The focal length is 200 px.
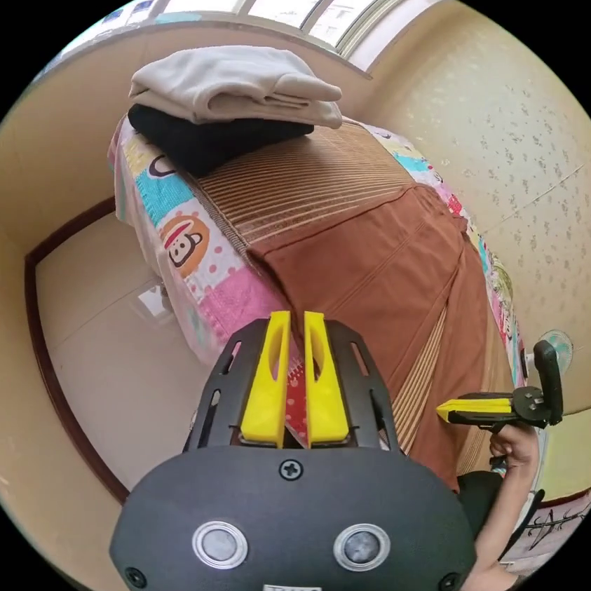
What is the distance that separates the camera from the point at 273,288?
0.717 ft

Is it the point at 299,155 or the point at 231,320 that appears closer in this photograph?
the point at 231,320

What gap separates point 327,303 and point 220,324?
126 millimetres

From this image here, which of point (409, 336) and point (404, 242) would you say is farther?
point (404, 242)

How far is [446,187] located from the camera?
1026 mm

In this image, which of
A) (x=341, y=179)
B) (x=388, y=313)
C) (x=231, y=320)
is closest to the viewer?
(x=231, y=320)

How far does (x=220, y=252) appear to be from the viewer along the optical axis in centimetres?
21.6

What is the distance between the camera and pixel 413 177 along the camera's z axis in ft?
2.265

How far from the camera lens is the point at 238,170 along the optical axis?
27.2 centimetres

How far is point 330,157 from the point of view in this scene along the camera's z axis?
41.3 cm

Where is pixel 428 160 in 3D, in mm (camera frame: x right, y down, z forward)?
(981, -1048, 1099)

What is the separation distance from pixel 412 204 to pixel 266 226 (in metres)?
0.528

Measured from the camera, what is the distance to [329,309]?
0.774 feet

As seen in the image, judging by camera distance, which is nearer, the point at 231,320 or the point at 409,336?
the point at 231,320

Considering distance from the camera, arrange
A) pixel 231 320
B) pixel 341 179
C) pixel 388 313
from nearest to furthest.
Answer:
pixel 231 320 → pixel 388 313 → pixel 341 179

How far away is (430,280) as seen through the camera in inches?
14.88

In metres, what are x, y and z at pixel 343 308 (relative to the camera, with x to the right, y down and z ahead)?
(0.060, 0.016, 0.244)

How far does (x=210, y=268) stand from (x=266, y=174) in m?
0.192

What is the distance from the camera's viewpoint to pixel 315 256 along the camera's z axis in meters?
0.260

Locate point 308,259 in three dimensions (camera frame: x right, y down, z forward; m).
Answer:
(0.016, -0.046, 0.252)

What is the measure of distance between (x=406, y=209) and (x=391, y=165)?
283 mm

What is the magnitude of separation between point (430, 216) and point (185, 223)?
712 mm

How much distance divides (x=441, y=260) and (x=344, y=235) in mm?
337
